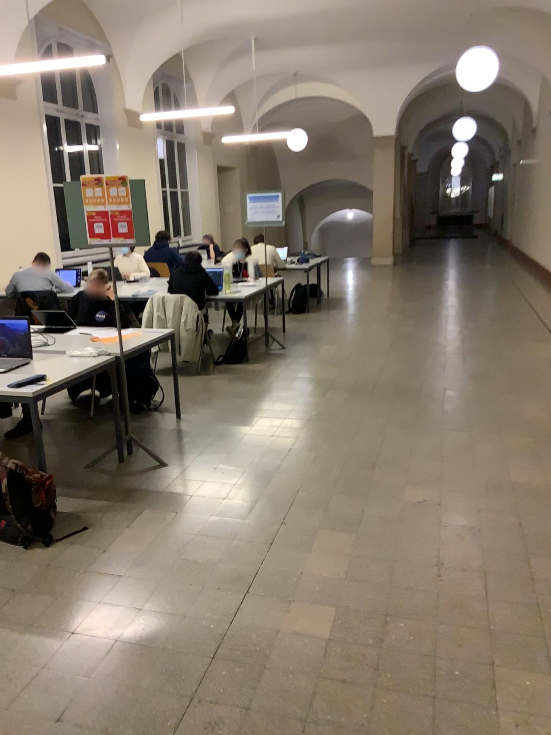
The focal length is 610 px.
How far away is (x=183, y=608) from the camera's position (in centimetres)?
254

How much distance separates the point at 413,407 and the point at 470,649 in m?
2.76

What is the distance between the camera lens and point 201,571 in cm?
281

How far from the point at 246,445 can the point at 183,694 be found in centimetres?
228

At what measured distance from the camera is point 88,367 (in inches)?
146

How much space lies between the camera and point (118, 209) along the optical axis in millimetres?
3795

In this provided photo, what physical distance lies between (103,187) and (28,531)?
206cm

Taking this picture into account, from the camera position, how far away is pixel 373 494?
3523 mm

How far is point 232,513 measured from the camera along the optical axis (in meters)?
3.35

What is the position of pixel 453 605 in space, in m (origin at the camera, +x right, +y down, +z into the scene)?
(0.74, 1.02, 2.52)

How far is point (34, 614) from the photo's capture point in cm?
254

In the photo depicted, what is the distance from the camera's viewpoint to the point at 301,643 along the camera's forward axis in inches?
91.7

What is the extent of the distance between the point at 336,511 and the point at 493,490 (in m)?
0.95

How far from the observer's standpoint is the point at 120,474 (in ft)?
12.8

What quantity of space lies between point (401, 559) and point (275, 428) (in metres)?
1.90

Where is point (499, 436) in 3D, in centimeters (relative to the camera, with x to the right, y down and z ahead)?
(160, 55, 432)

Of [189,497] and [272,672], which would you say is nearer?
[272,672]

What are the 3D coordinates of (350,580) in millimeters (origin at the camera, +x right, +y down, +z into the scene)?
(339, 985, 2715)

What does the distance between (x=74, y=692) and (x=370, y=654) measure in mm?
1066
